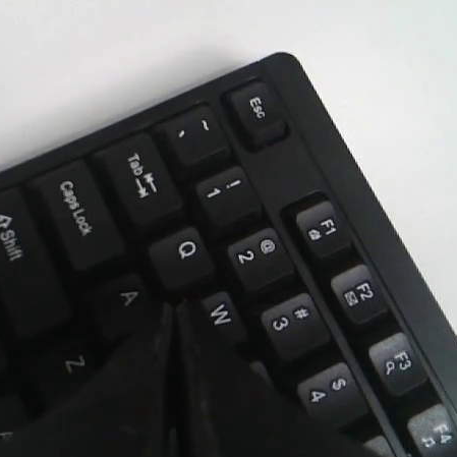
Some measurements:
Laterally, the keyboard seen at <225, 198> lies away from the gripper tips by 1.4 centimetres right.
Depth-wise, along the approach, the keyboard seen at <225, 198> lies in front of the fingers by 2.7 centimetres.
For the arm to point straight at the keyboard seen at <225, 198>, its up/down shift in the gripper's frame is 3.3 centimetres up.
